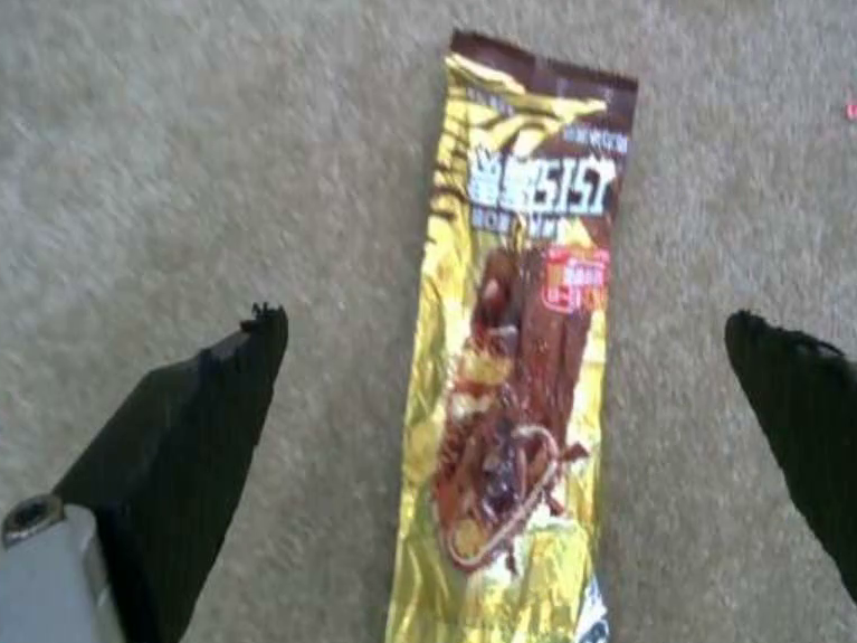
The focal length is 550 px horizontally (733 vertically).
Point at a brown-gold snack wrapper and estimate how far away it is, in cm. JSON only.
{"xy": [493, 589], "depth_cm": 17.3}
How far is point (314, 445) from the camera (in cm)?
18.5
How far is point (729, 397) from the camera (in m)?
0.213
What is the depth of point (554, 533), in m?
0.180
